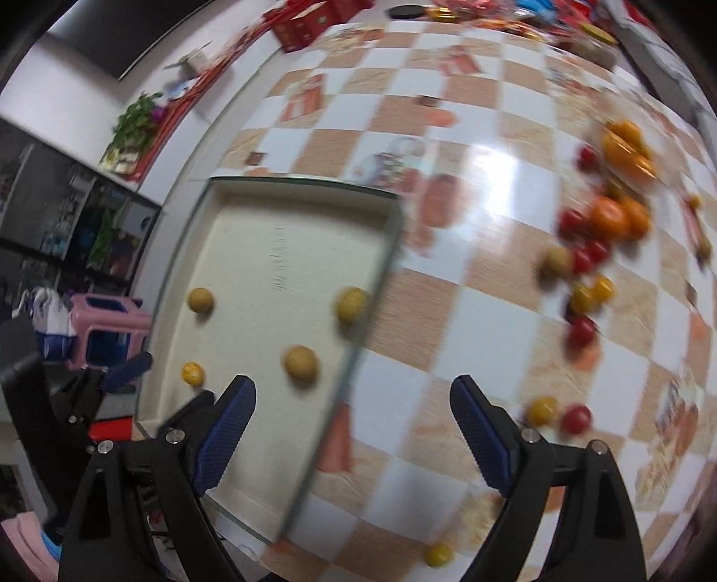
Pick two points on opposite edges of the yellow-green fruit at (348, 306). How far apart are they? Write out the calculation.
True size ≈ 2.4 cm
Edge pixels: (341, 322), (358, 288)
Apparent size = √((358 - 341)² + (322 - 288)²) = 38 px
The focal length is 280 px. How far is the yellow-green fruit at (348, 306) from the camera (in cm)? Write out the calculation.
Distance from the camera = focal length · true size / apparent size = 280 · 2.4 / 38 = 17.7 cm
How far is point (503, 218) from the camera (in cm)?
17.7
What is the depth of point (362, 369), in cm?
18.9
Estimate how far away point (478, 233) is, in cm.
18.1
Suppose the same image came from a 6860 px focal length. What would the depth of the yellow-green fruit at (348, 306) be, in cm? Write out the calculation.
Distance from the camera = focal length · true size / apparent size = 6860 · 2.4 / 38 = 433.3 cm
